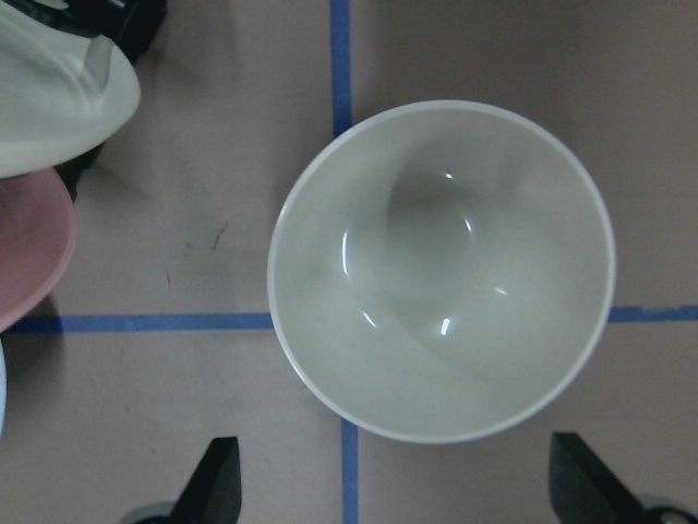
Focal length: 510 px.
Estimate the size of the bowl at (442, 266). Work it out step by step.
True span: about 15.4 cm
Edges: (267, 271), (614, 271)
Apparent span = 614 - 267 = 347 px
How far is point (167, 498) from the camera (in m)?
0.31
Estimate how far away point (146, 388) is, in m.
0.29
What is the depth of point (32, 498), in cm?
30.5
